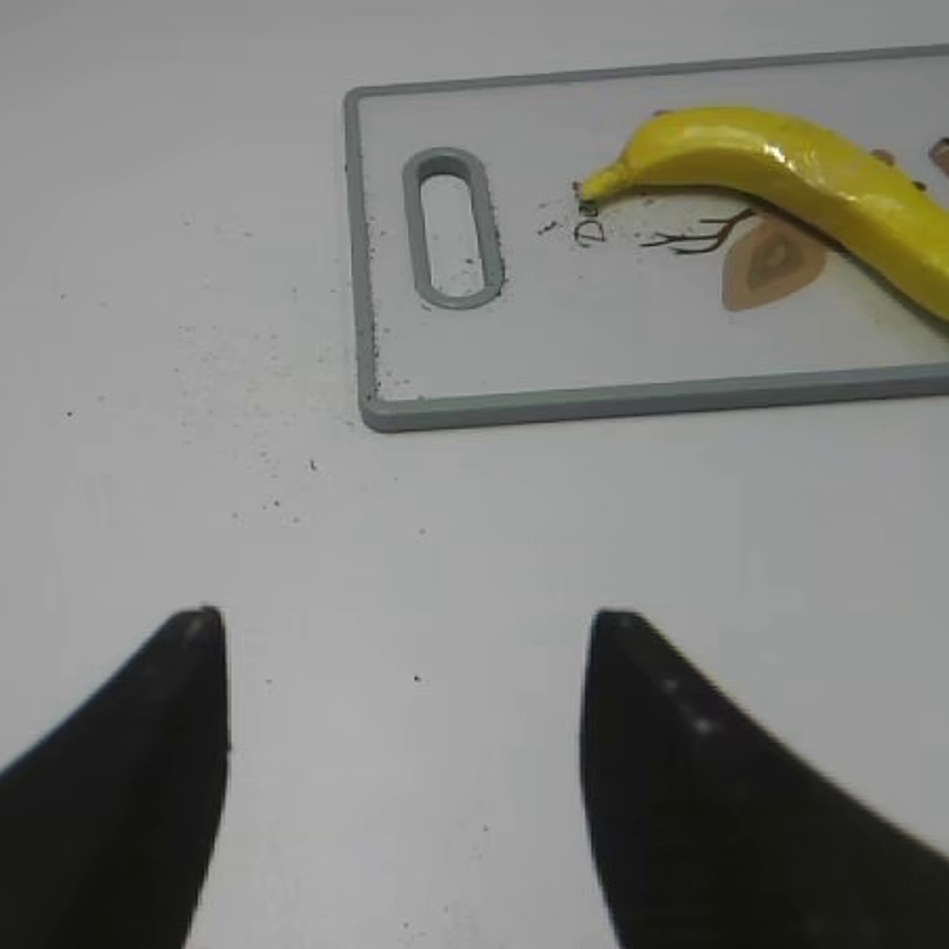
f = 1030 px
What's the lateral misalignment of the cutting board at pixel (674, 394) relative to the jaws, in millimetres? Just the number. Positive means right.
112
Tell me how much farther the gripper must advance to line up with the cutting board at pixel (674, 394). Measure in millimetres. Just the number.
291
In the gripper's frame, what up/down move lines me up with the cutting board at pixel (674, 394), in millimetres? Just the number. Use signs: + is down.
65
